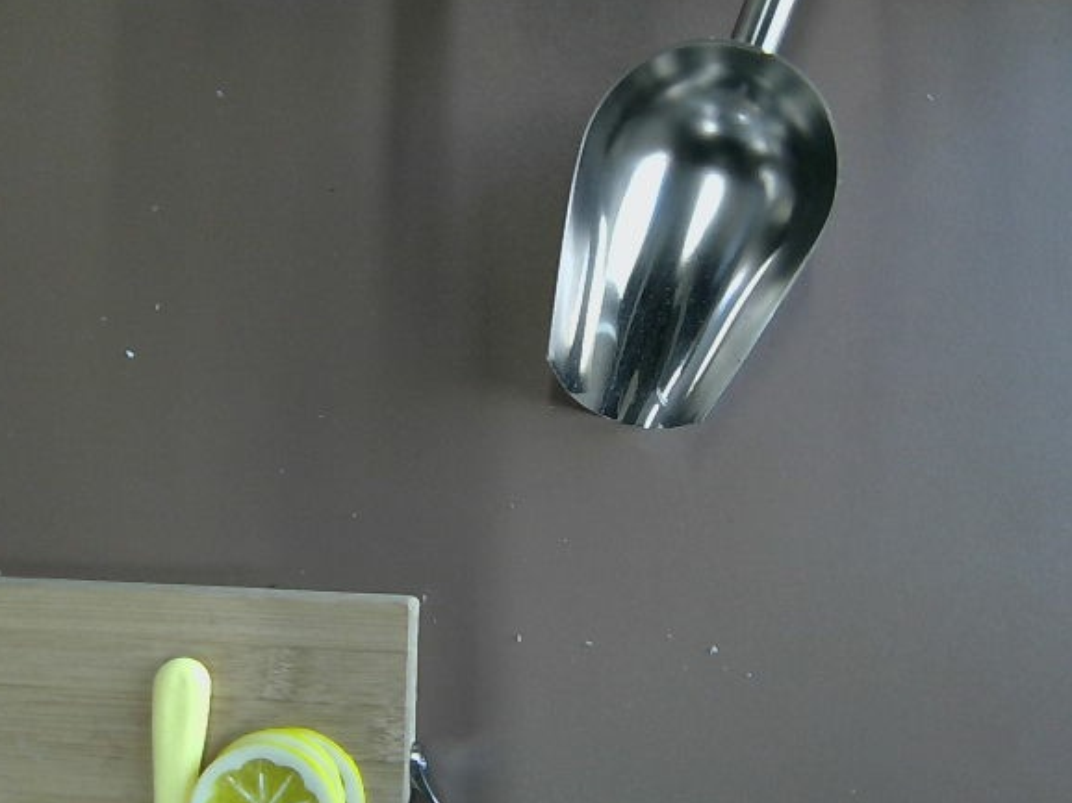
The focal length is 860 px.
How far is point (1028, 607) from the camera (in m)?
0.352
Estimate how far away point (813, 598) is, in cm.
35.6
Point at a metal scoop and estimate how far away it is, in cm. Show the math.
Position in the image: (709, 156)
Opposite edges: (576, 178), (821, 229)
Size in pixels = sqrt((821 - 576)^2 + (229 - 178)^2) = 250 px
Actual size ≈ 9.5 cm
Depth = focal length * actual size / size in pixels = 860 * 9.5 / 250 = 32.7 cm
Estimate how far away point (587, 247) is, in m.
0.334
